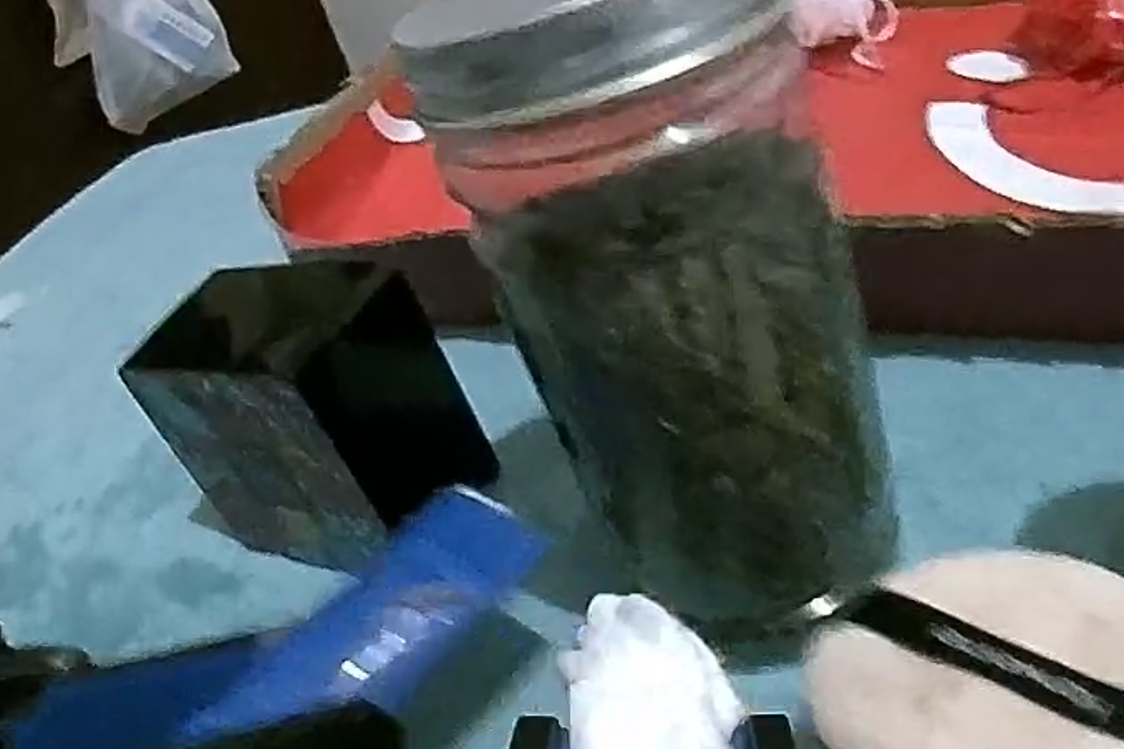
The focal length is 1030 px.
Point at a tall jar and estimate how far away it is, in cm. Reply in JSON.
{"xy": [610, 100], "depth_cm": 11.7}
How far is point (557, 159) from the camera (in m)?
0.12
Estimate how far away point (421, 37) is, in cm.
12.4
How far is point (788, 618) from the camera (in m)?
0.18
